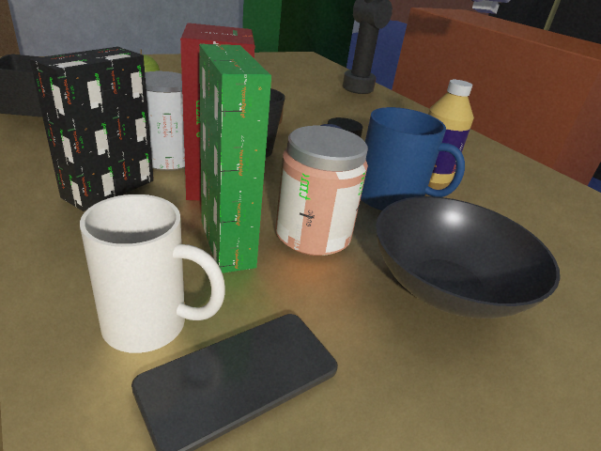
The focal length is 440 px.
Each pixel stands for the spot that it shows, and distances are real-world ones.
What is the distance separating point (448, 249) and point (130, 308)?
1.101 ft

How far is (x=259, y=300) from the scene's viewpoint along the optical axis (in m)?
0.397

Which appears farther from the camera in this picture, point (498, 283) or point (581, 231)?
point (581, 231)

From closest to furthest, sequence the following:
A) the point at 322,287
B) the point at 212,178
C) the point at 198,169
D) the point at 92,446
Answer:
1. the point at 92,446
2. the point at 212,178
3. the point at 322,287
4. the point at 198,169

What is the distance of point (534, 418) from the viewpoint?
32.7cm

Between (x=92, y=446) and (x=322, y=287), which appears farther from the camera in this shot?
(x=322, y=287)

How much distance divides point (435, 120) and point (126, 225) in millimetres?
394

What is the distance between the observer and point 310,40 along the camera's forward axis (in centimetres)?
242.5

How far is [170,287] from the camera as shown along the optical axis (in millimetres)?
319

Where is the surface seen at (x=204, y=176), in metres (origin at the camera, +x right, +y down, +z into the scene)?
(-0.096, -0.049, 0.435)

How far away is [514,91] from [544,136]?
196mm

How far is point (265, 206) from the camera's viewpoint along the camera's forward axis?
0.530 meters

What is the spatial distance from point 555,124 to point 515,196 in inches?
40.56

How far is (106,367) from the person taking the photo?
1.052ft

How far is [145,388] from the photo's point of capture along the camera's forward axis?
30.1cm

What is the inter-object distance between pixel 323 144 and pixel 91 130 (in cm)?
23.8

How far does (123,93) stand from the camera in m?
0.461

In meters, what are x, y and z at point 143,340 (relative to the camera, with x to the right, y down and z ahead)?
(-0.118, 0.086, 0.328)

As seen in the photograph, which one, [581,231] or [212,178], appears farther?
[581,231]

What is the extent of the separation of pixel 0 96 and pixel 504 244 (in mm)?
717

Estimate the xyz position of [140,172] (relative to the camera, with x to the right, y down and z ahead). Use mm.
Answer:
(-192, -64, 524)

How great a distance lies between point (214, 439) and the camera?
0.284m

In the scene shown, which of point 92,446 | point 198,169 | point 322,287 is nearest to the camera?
point 92,446
